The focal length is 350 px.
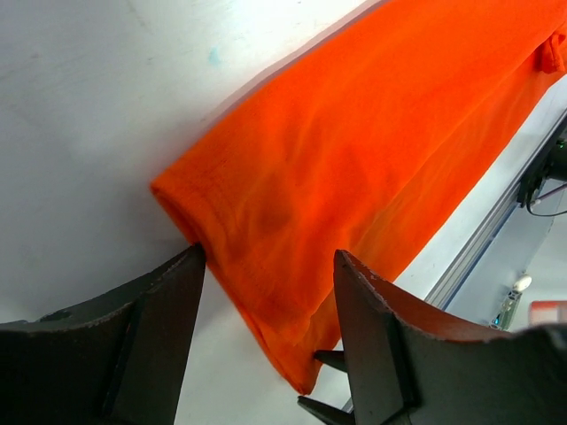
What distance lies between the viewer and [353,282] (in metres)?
0.111

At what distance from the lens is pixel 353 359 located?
10.8 centimetres

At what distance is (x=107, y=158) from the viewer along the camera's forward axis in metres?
0.113

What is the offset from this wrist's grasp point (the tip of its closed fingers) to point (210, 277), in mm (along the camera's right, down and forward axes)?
(-28, 12, 15)

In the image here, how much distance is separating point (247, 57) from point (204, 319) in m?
0.122

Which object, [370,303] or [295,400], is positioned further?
[295,400]

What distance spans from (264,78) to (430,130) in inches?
5.17

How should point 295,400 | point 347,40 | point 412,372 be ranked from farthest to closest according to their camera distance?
point 295,400 > point 347,40 > point 412,372

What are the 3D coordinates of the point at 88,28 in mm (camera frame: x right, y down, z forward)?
(-55, -52, 96)

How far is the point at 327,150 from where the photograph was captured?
0.584 feet

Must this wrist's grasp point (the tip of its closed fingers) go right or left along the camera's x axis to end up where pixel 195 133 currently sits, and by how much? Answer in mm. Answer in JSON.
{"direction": "left", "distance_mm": 27}

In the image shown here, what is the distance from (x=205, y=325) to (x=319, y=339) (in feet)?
0.353

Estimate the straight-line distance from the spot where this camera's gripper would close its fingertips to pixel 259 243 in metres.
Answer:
0.015

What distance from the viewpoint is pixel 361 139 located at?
0.193 meters

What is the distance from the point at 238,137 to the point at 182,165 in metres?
0.025

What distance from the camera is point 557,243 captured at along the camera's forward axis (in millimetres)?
913

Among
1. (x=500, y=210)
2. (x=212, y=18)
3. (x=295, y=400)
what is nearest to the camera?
(x=212, y=18)

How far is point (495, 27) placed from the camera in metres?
0.255

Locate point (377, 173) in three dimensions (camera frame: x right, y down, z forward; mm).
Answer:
(56, -24, 202)

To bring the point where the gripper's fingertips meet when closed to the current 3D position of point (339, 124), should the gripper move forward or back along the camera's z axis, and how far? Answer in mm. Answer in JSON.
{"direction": "forward", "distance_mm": 30}

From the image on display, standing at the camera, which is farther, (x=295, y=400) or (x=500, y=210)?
(x=500, y=210)

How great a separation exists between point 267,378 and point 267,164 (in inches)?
6.17

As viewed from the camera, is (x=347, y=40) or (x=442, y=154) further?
(x=442, y=154)

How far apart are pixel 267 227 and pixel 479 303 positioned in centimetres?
66.0

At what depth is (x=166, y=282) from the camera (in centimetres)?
10.2

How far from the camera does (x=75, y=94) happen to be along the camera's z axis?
100mm

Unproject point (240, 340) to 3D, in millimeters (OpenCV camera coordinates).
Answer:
(-24, 72, 199)
